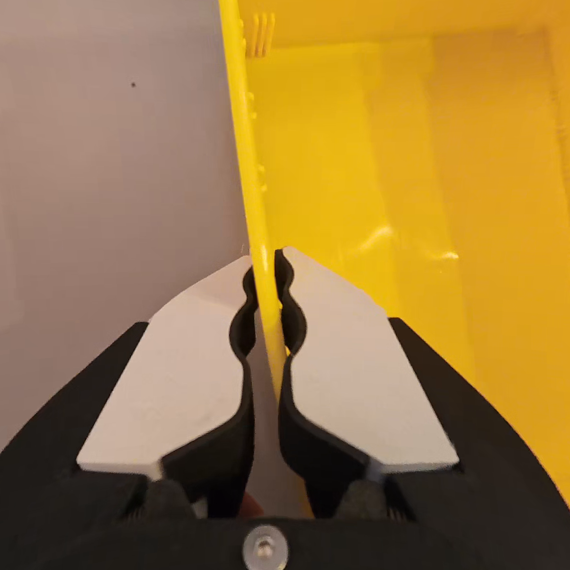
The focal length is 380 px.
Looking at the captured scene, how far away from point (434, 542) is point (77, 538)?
0.05 metres

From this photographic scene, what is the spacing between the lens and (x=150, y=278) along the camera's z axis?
0.19m

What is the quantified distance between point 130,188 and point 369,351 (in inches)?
6.02

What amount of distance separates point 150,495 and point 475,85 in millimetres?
252

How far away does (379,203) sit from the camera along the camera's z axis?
21.0 centimetres

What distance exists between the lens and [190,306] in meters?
0.10

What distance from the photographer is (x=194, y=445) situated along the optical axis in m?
0.07

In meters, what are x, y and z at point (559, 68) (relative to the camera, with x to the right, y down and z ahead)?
(0.156, -0.124, 0.227)

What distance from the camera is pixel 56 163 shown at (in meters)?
0.18

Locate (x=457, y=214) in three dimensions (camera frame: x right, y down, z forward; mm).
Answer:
(96, -40, 218)

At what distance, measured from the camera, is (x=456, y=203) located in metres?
0.22

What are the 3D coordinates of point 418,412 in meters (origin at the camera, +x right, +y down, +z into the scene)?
(0.025, 0.024, 0.073)

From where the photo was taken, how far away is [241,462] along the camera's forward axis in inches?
2.99

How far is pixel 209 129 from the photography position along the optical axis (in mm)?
195

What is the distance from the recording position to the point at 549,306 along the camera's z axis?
230 mm
